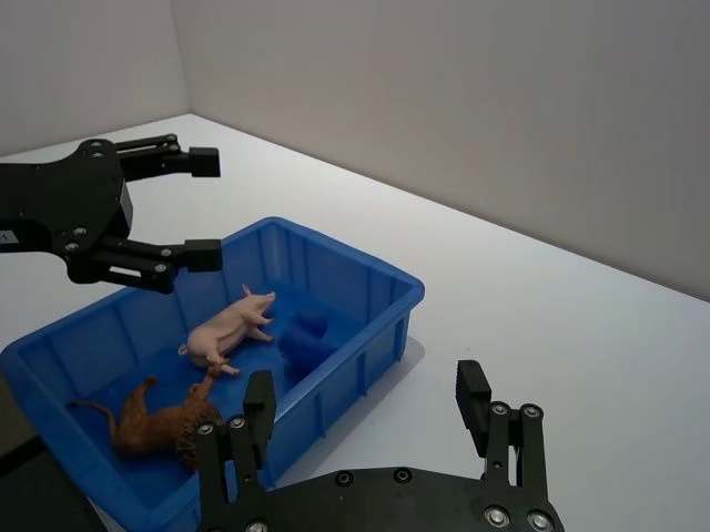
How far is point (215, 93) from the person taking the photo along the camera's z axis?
84.5 centimetres

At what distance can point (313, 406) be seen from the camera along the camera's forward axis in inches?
10.89

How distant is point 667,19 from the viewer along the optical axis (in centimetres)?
37.0

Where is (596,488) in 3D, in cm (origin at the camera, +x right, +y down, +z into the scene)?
(15.8, 14.4, 28.1)

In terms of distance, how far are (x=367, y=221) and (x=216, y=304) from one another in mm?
236

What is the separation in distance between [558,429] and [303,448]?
185 mm

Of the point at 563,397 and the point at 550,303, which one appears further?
the point at 550,303

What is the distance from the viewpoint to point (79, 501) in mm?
887

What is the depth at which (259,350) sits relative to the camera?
1.215ft

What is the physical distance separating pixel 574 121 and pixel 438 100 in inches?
6.42

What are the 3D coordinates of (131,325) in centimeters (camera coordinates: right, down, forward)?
(-17.1, 4.5, 33.6)

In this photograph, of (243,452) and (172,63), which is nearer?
(243,452)

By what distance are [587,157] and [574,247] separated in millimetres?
107

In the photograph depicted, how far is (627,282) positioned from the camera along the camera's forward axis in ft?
1.50

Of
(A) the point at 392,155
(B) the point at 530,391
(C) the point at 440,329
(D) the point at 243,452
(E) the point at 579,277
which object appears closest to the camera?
(D) the point at 243,452

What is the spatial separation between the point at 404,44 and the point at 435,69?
5.3cm

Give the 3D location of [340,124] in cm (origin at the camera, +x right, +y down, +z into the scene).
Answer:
(-1.9, -21.8, 66.8)

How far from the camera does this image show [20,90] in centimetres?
70.7

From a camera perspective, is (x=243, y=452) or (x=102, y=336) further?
(x=102, y=336)

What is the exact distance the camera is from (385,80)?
58.1cm

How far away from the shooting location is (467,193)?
57.4cm

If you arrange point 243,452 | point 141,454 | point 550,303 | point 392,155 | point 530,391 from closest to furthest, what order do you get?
point 243,452 → point 141,454 → point 530,391 → point 550,303 → point 392,155

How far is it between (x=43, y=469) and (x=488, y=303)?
3.374 ft
